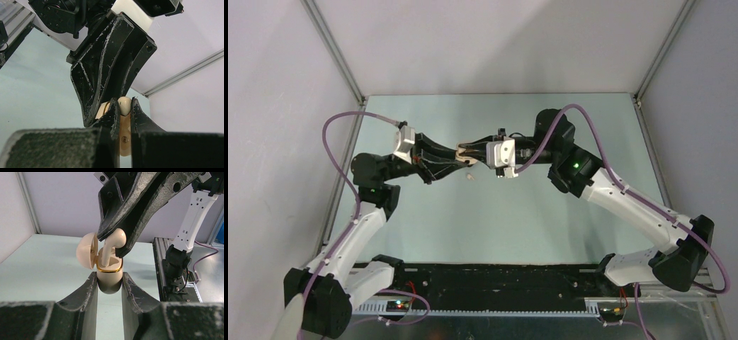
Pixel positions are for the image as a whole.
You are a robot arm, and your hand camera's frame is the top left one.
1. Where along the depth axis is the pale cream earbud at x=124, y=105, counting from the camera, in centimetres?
12 cm.
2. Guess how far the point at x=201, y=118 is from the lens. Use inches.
25 in.
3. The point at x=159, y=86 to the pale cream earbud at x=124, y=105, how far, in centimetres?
83 cm.
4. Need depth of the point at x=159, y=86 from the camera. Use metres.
0.90 m.
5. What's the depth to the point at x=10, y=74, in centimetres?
48 cm.
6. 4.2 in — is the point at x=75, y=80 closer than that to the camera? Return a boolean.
False
